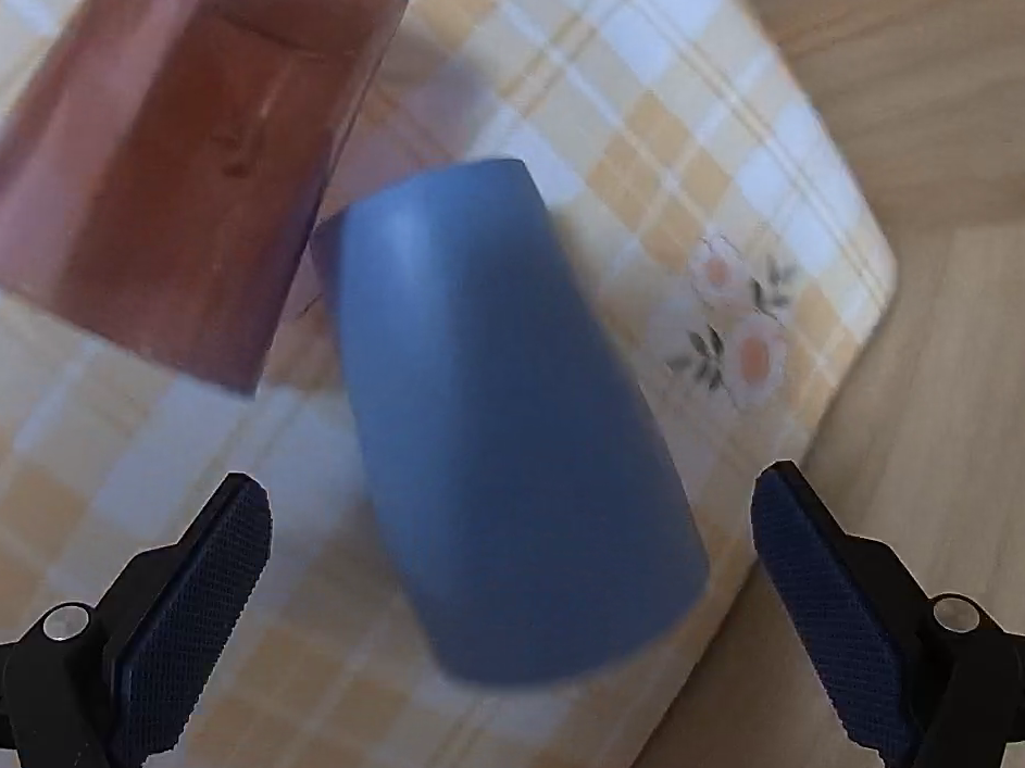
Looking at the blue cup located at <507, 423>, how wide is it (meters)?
0.061

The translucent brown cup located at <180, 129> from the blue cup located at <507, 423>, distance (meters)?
0.077

